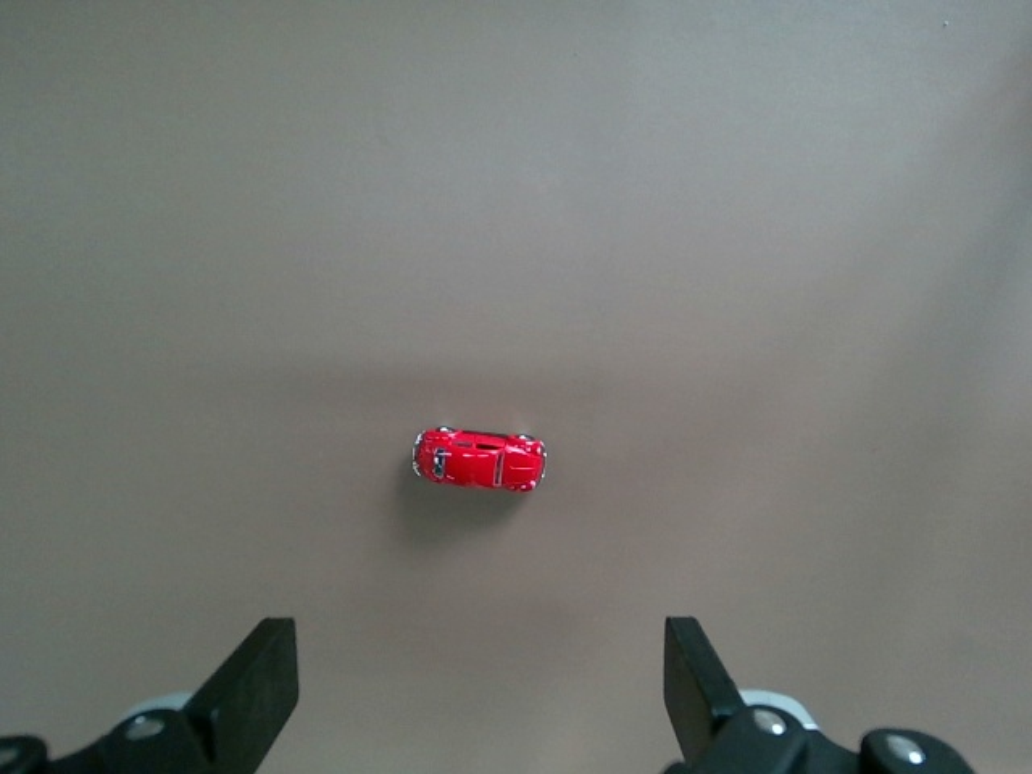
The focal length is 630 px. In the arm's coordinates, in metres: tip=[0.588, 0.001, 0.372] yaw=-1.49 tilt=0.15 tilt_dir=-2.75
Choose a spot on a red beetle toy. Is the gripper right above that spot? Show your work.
Red beetle toy: pixel (460, 458)
Going straight down, the gripper lands at: (486, 365)
Offset right in the picture: about -0.024 m
Offset up in the picture: about -0.071 m
Picture right, in the arm's axes = (cos(yaw), sin(yaw)) = (cos(-1.49), sin(-1.49)) = (0.081, -0.997)
Picture up, in the arm's axes = (-sin(yaw), cos(yaw)) = (0.997, 0.081)
Move = offset right * picture right + offset up * picture up = -0.024 * (0.081, -0.997) + (-0.071) * (0.997, 0.081) = (-0.073, 0.018) m
Goal = tip + move = (0.588, 0.001) + (-0.073, 0.018) = (0.515, 0.019) m
Length of the move = sqrt((-0.073)^2 + 0.018^2) = 0.075 m
Lined up (within 0.02 m)? 0.075 >= 0.02, so no
